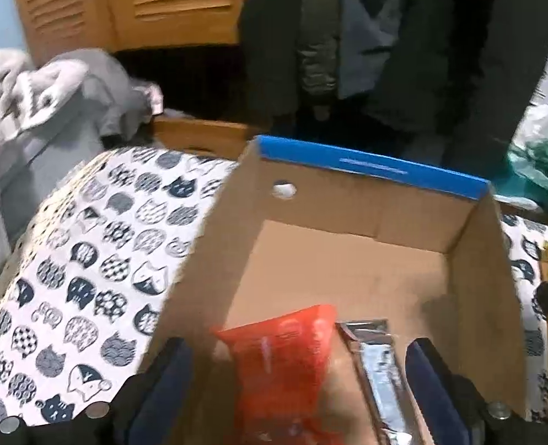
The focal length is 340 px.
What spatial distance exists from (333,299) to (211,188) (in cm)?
20.8

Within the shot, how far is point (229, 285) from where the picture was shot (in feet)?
0.996

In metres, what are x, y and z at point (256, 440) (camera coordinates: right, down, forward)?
(-0.014, 0.147, 0.195)

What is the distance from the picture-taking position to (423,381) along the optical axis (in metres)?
0.086

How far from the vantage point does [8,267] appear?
0.321 m

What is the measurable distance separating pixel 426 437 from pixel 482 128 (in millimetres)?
426

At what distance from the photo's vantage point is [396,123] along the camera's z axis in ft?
1.938

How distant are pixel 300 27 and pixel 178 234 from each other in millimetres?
392

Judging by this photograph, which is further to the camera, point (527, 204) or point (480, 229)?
point (527, 204)

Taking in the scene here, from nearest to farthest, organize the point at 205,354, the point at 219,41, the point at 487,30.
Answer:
the point at 205,354, the point at 487,30, the point at 219,41

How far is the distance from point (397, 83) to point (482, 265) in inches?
16.41

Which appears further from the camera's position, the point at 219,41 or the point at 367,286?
the point at 219,41

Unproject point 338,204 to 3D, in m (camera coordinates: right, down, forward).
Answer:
(0.066, -0.019, 0.344)

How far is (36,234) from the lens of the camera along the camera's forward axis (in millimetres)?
364

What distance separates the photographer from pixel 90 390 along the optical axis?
10.33 inches

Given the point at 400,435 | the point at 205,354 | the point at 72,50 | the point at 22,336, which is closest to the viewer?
the point at 400,435

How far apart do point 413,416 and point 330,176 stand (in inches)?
8.99

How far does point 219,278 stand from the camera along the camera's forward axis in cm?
27.4

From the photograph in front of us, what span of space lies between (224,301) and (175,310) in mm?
96

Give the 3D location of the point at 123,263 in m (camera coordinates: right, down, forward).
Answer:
(-0.174, 0.044, 0.362)

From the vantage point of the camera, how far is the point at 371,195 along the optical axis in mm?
320

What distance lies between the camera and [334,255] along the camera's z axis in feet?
1.162

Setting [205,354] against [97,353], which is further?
[97,353]
